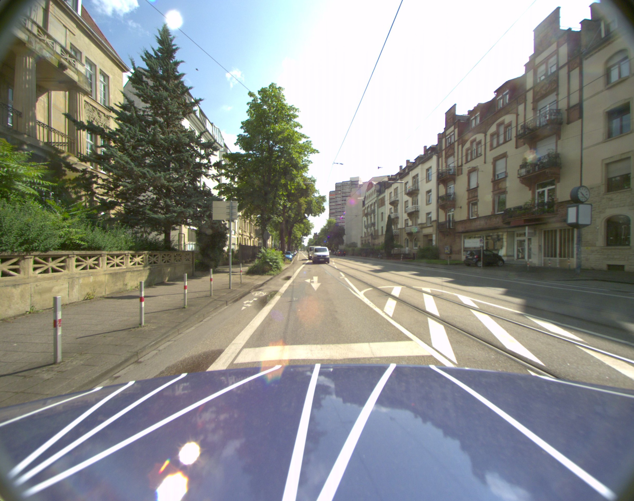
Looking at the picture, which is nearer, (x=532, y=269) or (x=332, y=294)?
(x=332, y=294)

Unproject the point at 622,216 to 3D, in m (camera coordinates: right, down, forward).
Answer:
(18.96, -2.25, 13.88)

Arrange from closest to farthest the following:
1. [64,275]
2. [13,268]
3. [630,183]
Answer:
[13,268], [64,275], [630,183]

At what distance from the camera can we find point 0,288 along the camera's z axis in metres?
4.46

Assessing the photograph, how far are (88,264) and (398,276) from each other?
1328 centimetres

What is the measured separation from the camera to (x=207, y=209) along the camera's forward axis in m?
10.5

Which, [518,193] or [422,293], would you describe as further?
[518,193]

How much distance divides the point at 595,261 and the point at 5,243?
27.2 m

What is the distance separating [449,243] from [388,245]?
9260mm

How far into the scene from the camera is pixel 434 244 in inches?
1296

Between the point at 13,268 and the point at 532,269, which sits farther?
the point at 532,269

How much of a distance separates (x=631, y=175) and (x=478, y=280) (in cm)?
1192

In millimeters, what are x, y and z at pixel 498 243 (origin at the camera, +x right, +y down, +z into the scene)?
(21318, -1175, 26346)

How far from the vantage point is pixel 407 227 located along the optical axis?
38.9 meters

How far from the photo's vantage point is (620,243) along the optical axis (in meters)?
15.9

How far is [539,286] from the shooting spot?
11.1 metres

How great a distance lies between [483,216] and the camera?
2447 cm

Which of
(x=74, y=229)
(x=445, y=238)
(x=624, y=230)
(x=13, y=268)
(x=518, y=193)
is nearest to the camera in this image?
(x=13, y=268)

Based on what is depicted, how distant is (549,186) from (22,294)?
32.1 metres

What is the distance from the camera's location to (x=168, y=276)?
10.1m

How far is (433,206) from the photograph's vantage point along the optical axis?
3359 centimetres

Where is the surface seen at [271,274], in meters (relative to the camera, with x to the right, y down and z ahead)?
(-3.13, 1.43, 14.77)

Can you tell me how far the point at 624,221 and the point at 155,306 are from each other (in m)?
28.4
